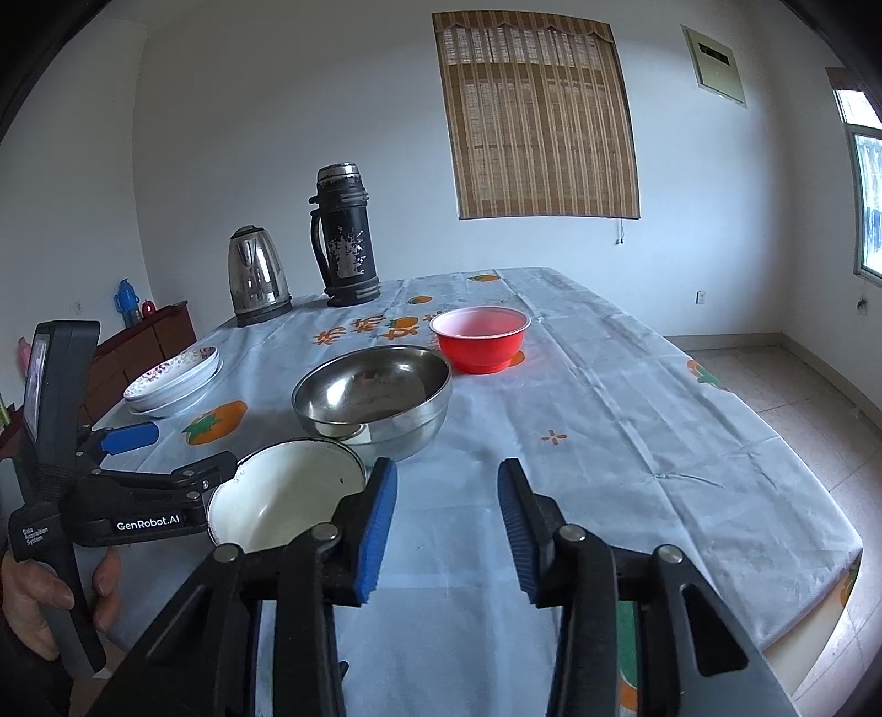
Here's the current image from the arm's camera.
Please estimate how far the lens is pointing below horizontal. ~24 deg
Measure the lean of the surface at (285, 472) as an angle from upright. ~15 deg
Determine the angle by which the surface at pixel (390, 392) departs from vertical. ~66 deg
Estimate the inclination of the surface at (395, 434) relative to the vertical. ~12 deg
